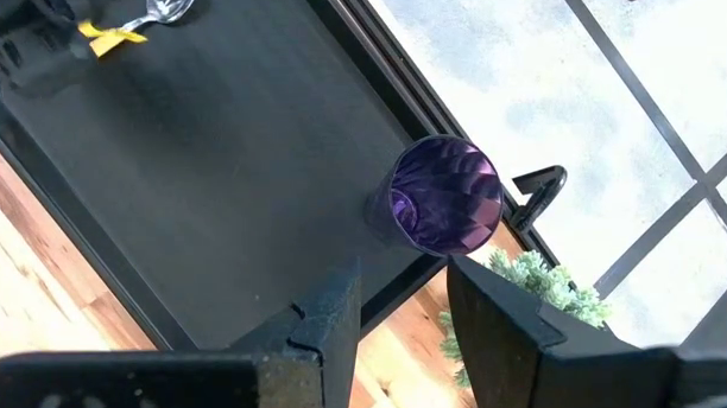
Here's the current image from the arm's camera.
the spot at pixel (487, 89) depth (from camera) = 1.44 meters.
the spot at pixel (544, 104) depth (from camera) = 1.48 meters.
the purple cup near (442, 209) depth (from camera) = 0.38 meters.
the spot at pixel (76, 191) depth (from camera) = 0.38 meters.
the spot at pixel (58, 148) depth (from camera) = 0.38 meters.
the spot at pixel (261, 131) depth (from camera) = 0.42 meters.
